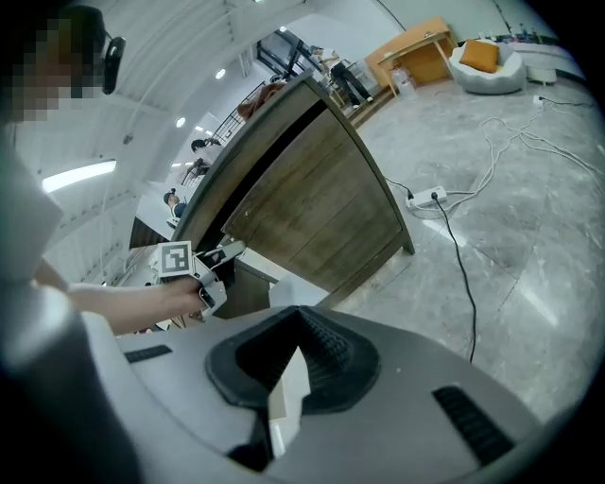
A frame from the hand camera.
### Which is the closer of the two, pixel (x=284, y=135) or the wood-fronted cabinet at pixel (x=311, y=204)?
Comparing how far pixel (x=284, y=135) and the wood-fronted cabinet at pixel (x=311, y=204) are from the camera, the nearer is pixel (x=284, y=135).

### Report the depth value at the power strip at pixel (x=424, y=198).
The power strip at pixel (x=424, y=198) appears at a camera distance of 60.0 centimeters.

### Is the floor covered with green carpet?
No, it's grey tile.

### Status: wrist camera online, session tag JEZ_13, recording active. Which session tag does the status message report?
JEZ_13

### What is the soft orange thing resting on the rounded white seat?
A cushion

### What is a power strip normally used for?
It supplies electricity to several plugged-in devices from one outlet.

